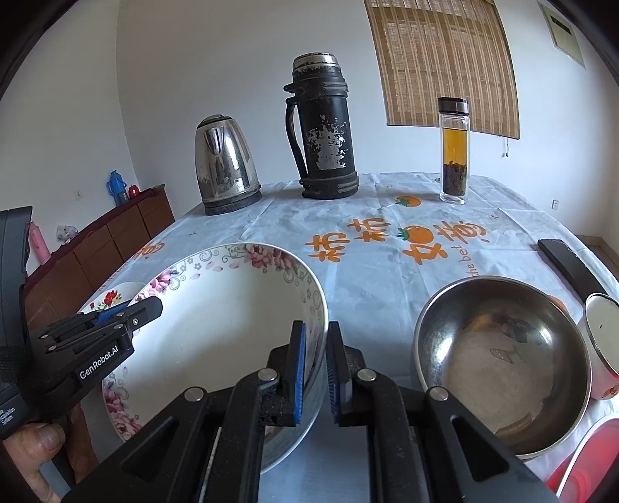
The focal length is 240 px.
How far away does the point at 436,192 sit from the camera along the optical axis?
18.69 inches

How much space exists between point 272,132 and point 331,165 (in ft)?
4.802

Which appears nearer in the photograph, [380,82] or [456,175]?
[456,175]

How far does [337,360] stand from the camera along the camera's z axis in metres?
0.081

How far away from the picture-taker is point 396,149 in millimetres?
1550

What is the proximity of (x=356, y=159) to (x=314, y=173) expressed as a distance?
1.358 metres

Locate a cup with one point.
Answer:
(603, 341)

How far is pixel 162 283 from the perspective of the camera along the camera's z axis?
0.180 metres

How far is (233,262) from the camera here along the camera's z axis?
0.192 m

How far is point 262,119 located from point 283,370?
1.936m

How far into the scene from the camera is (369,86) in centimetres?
130.9

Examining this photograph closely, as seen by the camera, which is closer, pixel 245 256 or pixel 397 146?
pixel 245 256

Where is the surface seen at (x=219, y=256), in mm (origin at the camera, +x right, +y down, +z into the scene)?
(-79, -8, 193)

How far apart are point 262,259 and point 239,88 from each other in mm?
1948

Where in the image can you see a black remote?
(568,263)

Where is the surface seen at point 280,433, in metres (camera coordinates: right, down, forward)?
(-0.013, 0.071, 0.082)

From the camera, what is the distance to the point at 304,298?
0.148m

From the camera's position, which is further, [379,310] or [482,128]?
[482,128]

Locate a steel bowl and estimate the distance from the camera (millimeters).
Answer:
[503, 364], 113 millimeters

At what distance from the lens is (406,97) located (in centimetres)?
131.6
